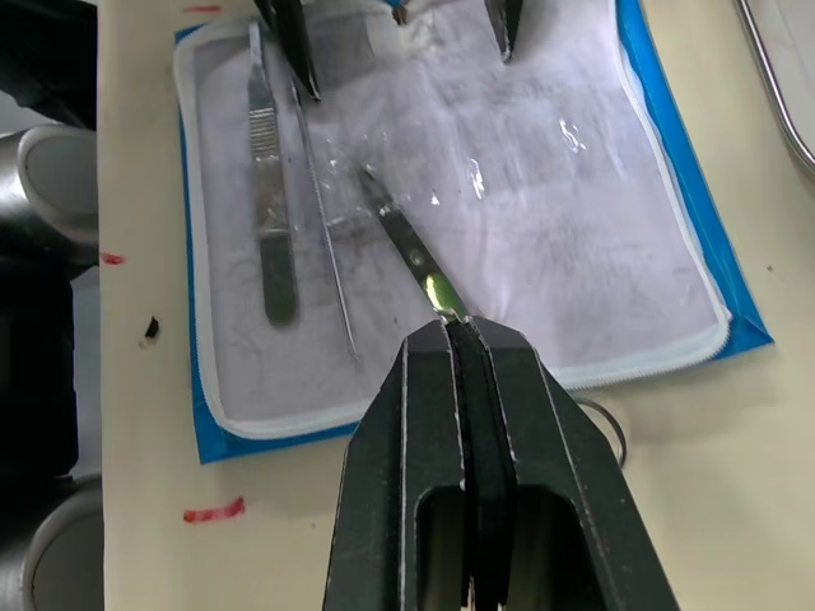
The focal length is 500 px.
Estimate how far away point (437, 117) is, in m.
0.18
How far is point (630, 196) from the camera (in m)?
0.17
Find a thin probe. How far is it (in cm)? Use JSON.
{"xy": [326, 231], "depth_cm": 17.5}
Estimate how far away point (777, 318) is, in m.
0.16
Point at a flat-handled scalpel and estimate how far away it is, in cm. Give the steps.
Location: (270, 217)
Edge pixels: (252, 177), (283, 173)
Span in pixels = √((283 - 252)² + (177 - 173)²) = 31 px
True span ≈ 1.2 cm
Depth = focal length × true span / span in pixels = 500 × 1.2 / 31 = 19.4 cm
